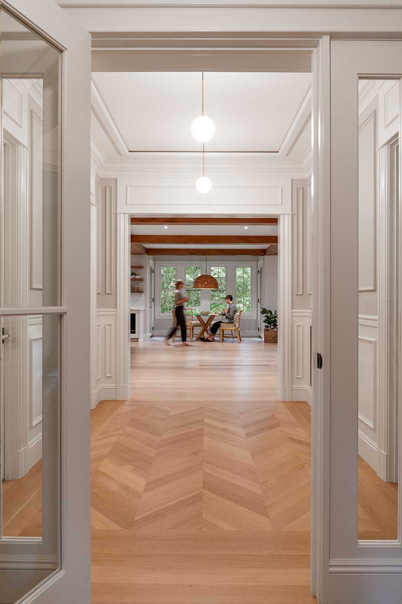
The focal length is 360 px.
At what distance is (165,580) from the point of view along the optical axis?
1.53 metres

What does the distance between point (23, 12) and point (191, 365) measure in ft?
18.7

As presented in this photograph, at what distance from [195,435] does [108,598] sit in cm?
179

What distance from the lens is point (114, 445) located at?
2975mm

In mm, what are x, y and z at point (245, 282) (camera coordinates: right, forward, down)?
(1493, 12078, -650)

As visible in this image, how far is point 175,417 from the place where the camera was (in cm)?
371

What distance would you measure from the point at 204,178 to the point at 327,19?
240 centimetres

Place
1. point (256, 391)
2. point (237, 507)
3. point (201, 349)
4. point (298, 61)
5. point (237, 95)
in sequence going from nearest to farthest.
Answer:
point (298, 61)
point (237, 507)
point (237, 95)
point (256, 391)
point (201, 349)

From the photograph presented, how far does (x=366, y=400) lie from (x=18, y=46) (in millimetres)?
1748

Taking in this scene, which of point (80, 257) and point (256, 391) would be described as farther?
point (256, 391)

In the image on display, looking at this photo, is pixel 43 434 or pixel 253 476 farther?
pixel 253 476

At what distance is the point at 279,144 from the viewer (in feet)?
13.0

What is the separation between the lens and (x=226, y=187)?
4.37 m

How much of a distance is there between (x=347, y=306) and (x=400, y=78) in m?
0.93

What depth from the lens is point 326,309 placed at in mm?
1429

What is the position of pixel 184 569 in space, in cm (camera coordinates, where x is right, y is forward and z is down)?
(-7, 159, 118)

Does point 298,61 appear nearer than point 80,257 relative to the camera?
No

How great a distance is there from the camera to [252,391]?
471 centimetres

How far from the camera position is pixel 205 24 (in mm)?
1394

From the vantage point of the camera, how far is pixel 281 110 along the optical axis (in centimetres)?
324

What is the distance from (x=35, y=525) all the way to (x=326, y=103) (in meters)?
1.87

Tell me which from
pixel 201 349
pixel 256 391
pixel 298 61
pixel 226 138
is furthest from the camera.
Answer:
pixel 201 349

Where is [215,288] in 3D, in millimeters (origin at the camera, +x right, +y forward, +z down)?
(409, 9938, -368)
